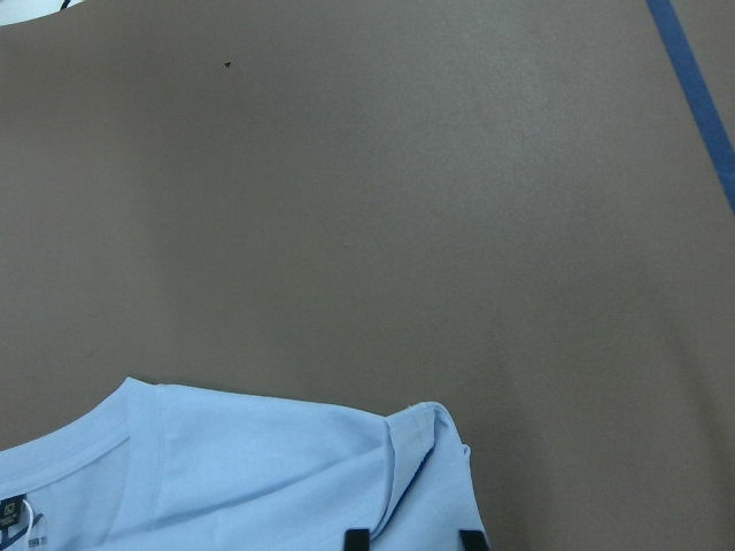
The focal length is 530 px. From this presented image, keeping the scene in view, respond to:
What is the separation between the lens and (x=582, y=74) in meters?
0.25

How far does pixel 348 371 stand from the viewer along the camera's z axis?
25.4 centimetres

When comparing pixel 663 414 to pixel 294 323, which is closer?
pixel 663 414

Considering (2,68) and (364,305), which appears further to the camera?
(2,68)

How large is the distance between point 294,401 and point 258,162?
0.13m

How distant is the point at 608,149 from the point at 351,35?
0.14 m

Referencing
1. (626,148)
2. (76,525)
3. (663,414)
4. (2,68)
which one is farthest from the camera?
(2,68)

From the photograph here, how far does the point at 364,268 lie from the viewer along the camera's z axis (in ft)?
0.86

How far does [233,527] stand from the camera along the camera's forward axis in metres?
0.25

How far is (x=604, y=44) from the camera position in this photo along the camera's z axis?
0.25m

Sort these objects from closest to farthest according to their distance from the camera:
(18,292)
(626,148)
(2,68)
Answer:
(626,148), (18,292), (2,68)

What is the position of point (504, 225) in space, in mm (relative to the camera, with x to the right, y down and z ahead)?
(64, -23, 251)

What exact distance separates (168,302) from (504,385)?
17.5 centimetres

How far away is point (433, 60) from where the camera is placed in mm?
272

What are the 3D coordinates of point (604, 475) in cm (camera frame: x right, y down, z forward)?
(10.0, 8.6, 22.5)

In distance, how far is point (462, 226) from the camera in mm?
255

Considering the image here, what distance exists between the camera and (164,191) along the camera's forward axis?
292 millimetres

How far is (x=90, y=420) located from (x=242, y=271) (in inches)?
4.42

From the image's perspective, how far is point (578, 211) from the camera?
0.24 meters

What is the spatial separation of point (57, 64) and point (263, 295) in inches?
7.88

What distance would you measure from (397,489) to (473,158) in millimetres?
156

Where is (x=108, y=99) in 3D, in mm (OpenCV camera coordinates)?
(-152, -102, 309)

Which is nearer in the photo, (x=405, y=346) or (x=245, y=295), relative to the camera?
(x=405, y=346)
